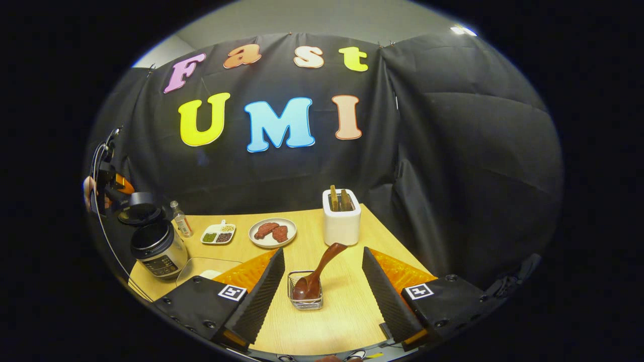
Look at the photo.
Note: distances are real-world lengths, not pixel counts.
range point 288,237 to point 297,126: 59.8 cm.
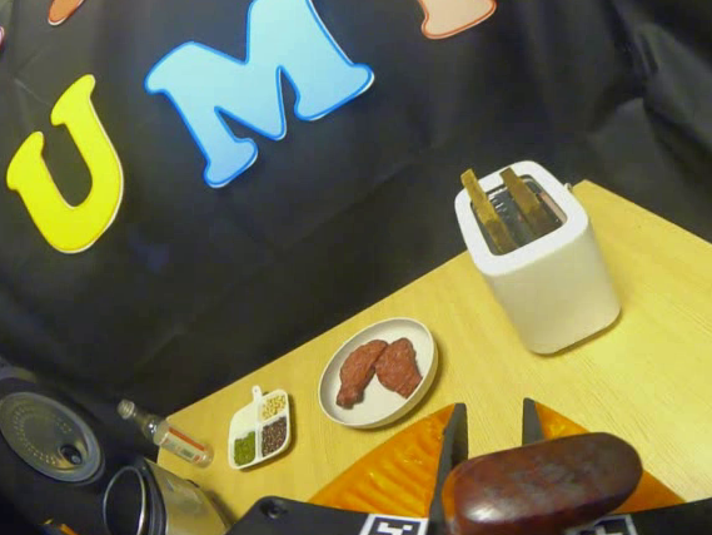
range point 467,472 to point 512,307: 31.8 cm.
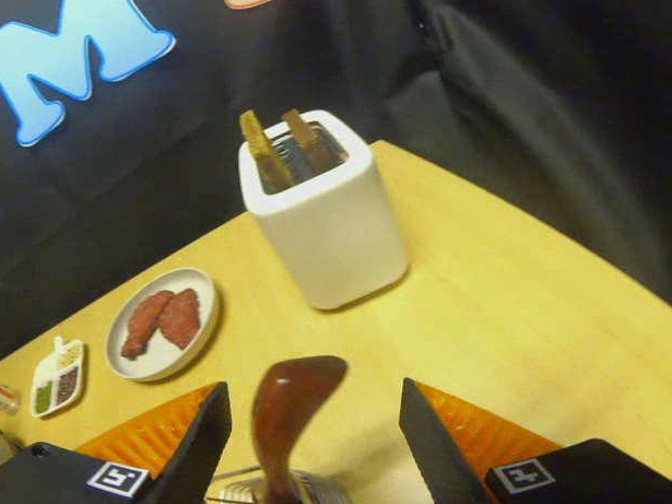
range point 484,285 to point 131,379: 41.6 cm.
